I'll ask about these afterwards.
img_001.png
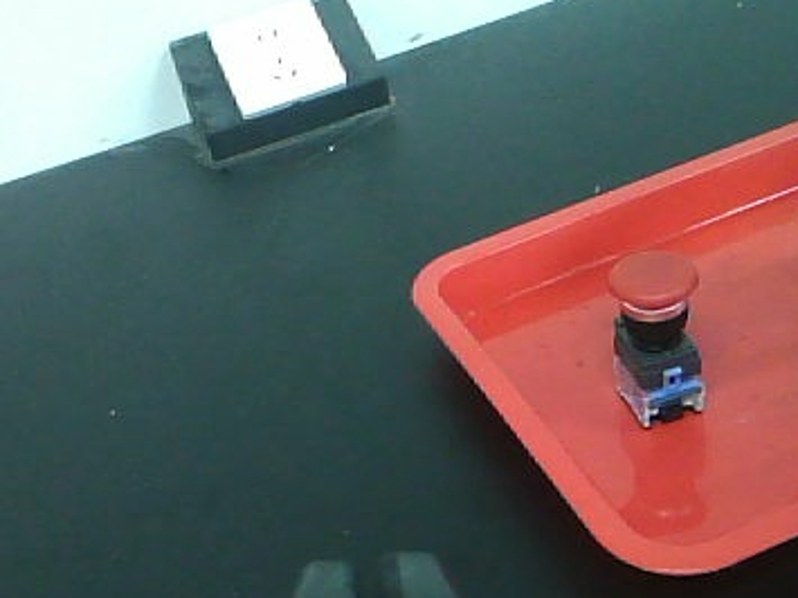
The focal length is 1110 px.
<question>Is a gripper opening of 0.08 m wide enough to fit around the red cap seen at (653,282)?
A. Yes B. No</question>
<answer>A. Yes</answer>
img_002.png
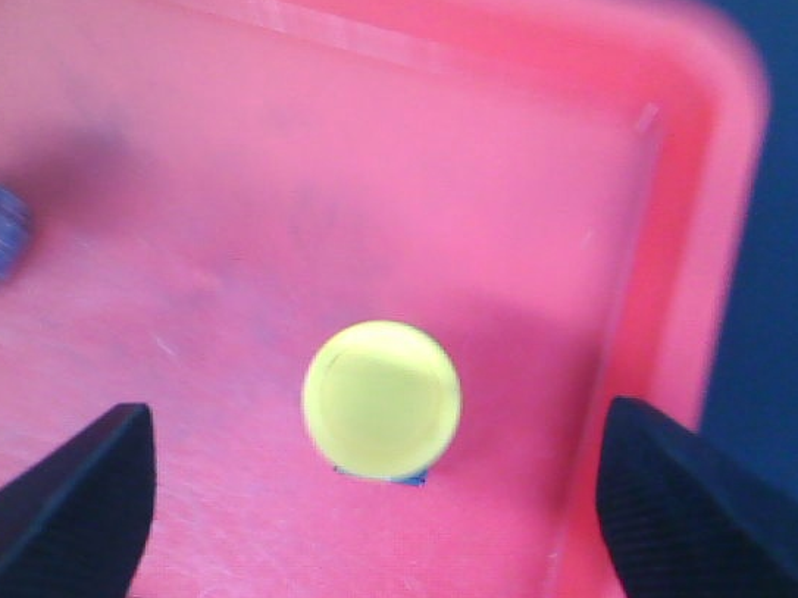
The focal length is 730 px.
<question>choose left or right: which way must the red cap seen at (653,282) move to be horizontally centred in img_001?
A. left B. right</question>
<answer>A. left</answer>
